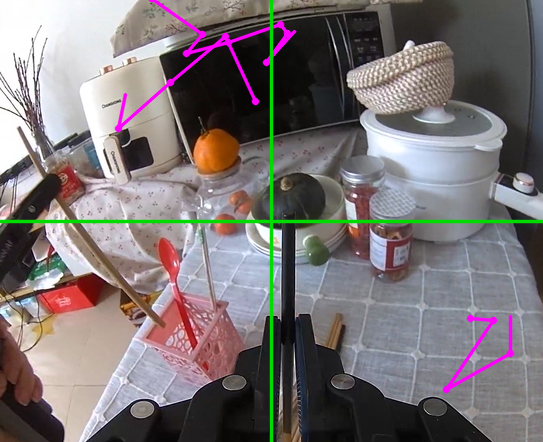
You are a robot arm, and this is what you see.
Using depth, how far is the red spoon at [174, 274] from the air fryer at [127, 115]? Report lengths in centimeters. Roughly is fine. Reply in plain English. Estimated: 47 centimeters.
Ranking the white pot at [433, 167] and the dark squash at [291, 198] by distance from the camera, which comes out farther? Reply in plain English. The dark squash.
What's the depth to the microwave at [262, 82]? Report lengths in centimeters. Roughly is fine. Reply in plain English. Its depth is about 54 centimeters.
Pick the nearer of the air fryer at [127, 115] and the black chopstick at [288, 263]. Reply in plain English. It looks like the black chopstick is nearer.
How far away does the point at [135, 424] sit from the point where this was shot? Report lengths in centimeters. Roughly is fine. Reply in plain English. 5 centimeters, roughly.
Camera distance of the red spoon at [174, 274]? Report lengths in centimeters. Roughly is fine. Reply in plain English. Maybe 31 centimeters.
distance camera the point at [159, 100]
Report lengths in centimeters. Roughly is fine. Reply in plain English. The camera is 61 centimeters from the point at [159, 100].
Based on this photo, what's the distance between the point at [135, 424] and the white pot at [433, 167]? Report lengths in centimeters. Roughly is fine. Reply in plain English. I'd say 39 centimeters.
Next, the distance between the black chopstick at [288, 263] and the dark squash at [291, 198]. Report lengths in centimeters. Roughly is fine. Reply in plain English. It comes to 30 centimeters.
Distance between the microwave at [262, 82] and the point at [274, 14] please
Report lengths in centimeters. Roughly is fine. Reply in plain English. roughly 15 centimeters
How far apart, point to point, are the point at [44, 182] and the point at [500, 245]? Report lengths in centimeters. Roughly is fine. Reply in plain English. My estimate is 58 centimeters.
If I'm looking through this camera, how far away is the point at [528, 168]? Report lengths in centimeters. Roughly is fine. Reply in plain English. Close to 38 centimeters.
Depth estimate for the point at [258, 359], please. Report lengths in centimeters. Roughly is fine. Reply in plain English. Roughly 8 centimeters.
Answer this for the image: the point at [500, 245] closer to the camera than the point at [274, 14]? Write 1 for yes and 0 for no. 1
